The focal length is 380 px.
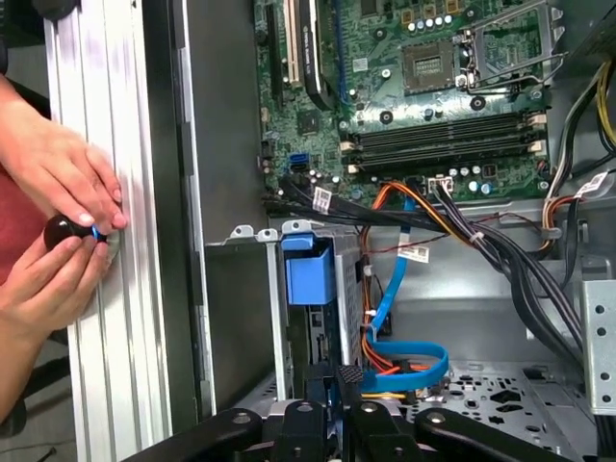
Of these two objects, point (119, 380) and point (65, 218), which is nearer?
point (65, 218)

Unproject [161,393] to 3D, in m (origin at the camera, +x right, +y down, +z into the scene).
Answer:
(-0.167, 0.183, 0.439)

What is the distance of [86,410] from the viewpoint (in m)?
0.472

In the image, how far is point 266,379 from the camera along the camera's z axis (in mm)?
303

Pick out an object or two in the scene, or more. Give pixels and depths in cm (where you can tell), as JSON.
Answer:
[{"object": "blue carrier", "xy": [308, 270], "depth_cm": 21.5}, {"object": "blue data cable", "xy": [405, 382]}]

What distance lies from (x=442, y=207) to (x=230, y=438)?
235 millimetres

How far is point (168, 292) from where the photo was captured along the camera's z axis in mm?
224

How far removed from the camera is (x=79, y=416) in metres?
0.474

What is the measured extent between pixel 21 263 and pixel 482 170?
478mm

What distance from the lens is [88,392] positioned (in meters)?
0.470

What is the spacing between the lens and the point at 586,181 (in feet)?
0.985

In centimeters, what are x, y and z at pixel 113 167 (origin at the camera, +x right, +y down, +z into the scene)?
(-23.0, -8.0, 45.4)

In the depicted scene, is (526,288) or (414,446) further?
(526,288)

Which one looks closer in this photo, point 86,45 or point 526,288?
point 526,288

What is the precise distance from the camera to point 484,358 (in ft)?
1.096

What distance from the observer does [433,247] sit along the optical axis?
0.346 metres

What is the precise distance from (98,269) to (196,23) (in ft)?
0.987

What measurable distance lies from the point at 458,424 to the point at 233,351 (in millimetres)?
206
